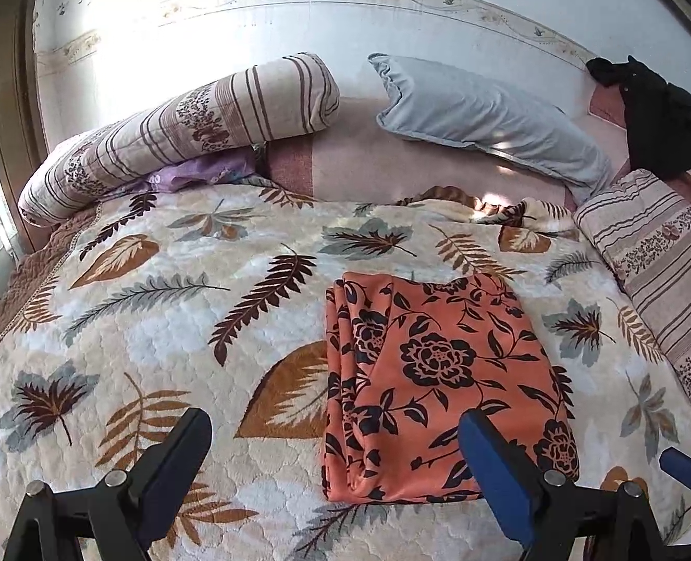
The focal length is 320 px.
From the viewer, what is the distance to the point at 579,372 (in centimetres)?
33.9

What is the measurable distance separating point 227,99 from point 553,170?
2.249 ft

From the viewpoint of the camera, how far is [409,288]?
37.0 cm

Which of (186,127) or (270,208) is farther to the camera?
(270,208)

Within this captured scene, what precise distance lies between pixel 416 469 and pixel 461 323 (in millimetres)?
176

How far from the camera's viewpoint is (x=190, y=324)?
13.84 inches

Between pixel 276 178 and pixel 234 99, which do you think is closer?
pixel 234 99

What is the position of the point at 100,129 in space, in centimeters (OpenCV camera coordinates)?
(-53.3, -36.3, 49.8)

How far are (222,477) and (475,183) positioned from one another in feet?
2.308

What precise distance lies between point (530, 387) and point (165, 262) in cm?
51.0

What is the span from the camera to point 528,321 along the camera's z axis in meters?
0.349

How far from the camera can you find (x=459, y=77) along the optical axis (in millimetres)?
586

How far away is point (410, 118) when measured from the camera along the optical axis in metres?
0.540

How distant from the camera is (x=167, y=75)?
2.346 ft

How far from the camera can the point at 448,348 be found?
302 mm

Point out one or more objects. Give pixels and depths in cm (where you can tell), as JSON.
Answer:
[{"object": "black garment", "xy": [667, 121]}, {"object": "purple cloth", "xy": [198, 173], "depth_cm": 54.6}, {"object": "striped bolster", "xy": [177, 131], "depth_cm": 45.8}, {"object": "striped cushion", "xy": [678, 288]}, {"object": "leaf-print bedspread", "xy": [167, 329], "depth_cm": 34.1}, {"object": "grey pillow", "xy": [485, 116], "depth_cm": 52.8}]

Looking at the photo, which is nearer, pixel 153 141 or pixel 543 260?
pixel 153 141

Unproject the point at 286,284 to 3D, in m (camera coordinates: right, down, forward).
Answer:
(-0.080, 0.005, 0.427)
